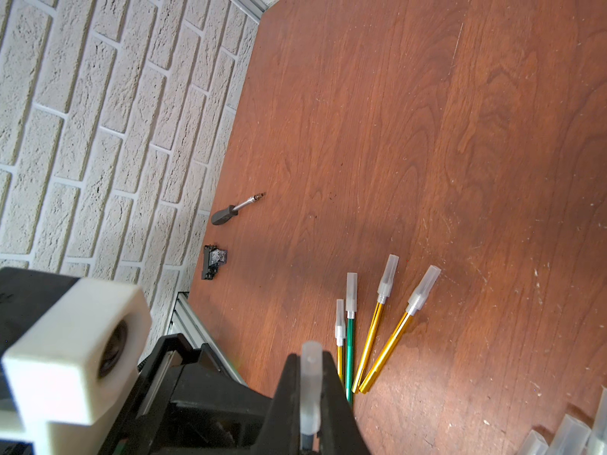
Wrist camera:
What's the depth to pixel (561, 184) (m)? About 0.181 m.
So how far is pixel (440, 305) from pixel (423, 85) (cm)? That's roughly 21.7 cm.
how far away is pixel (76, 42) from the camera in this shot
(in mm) Pixel (76, 42) sits about 471 mm away.
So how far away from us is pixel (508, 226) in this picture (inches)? It's about 7.9 in away.
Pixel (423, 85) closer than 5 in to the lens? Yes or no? No
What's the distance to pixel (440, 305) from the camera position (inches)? Close to 8.9 in.
